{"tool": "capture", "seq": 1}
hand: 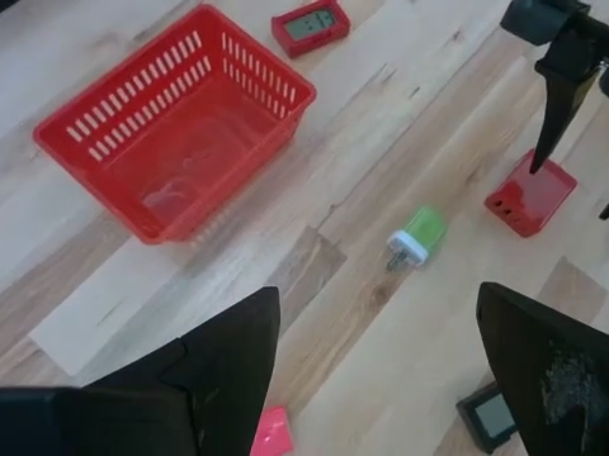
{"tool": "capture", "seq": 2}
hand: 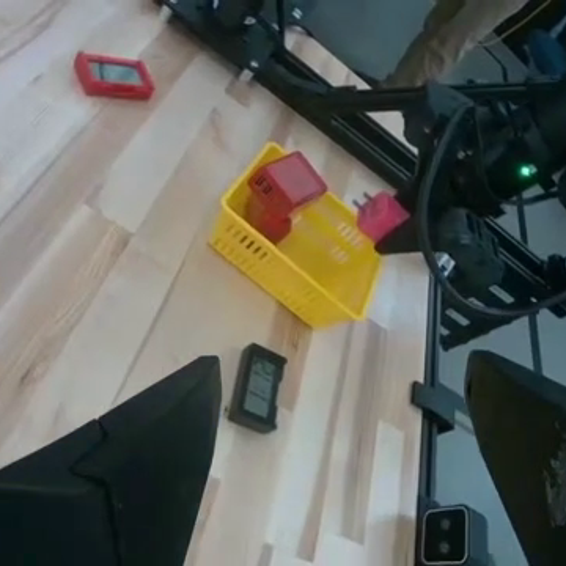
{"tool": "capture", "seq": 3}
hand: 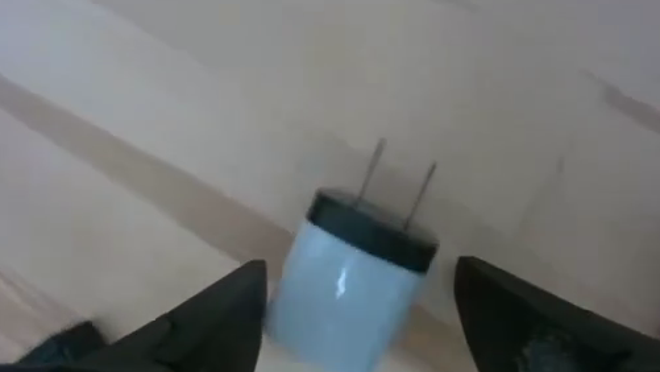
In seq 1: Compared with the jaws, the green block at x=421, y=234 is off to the right.
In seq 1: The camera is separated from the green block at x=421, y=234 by 0.296 m.
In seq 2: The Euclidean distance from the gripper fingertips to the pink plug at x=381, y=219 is 0.339 m.
